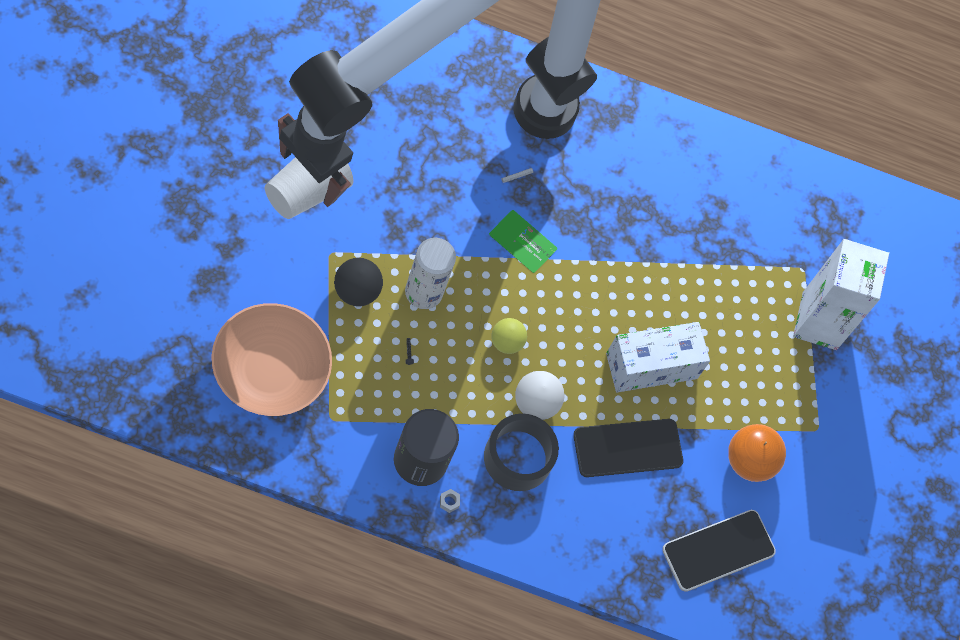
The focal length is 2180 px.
**Question:** Estimate, in the real 3D scene, the distance from point <279, 409> to the box at <841, 294>. Report lengths in m. Roughly is fine.
**Answer:** 0.8 m

**Question:** Estimate, in the real 3D scene, the distance from point <562, 227> to the nut at <453, 496>. Report lengths in m. Roughly is fine.
**Answer:** 0.4 m

**Question:** Estimate, in the real 3D scene, the distance from point <857, 268> to the ball at <509, 336>. Report lengths in m. Roughly is fine.
**Answer:** 0.5 m

**Question:** Estimate, in the real 3D scene, the distance from point <593, 240> to point <528, 235>. Report lengths in m. Roughly is fine.
**Answer:** 0.1 m

**Question:** Estimate, in the real 3D scene, the distance from point <643, 377> to point <737, 521>. Report lengths in m. Roughly is fine.
**Answer:** 0.2 m

**Question:** Need depth of the nut at <453, 496> from the camera. Report lengths in m. Roughly is fine.
**Answer:** 2.9 m

**Question:** The box at <841, 294> is how far from the camera? Report lengths in m. Roughly is fine.
**Answer:** 2.9 m

